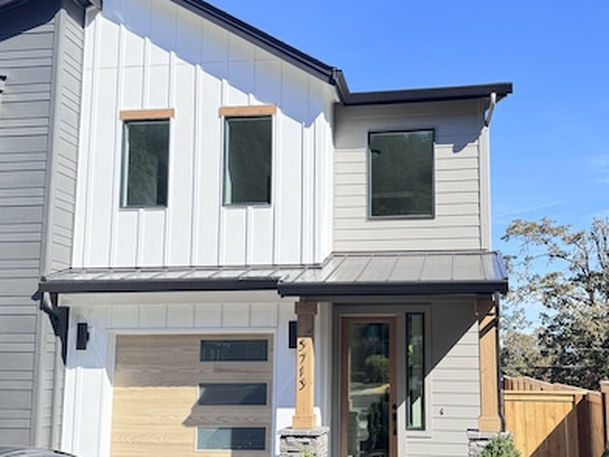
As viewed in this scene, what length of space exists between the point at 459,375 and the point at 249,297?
10.8 ft

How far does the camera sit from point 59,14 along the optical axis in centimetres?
933

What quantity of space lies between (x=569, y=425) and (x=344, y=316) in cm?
374

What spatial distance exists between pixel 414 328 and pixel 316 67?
4.09 metres

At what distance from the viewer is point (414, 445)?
28.3ft

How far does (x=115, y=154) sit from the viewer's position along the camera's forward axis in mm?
9408

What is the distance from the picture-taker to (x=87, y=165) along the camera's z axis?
9.44m

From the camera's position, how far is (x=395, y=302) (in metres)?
9.00

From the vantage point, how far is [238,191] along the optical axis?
9123 mm

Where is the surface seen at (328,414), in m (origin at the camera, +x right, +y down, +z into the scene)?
(0.36, 2.71, 8.69)

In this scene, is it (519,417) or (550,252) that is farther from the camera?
(550,252)

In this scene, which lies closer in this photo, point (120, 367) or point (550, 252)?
point (120, 367)

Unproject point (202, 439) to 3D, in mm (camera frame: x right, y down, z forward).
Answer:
(-1395, 2920, 8397)

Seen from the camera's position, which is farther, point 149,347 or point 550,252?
point 550,252

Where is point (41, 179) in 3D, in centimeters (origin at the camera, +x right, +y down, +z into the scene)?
(-359, -66, 878)

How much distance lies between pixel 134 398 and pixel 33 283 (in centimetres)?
208

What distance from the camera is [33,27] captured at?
30.8ft

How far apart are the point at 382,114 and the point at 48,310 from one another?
18.3 feet

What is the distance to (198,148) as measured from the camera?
30.3ft

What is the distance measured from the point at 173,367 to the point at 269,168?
3183 mm

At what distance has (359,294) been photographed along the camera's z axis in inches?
297
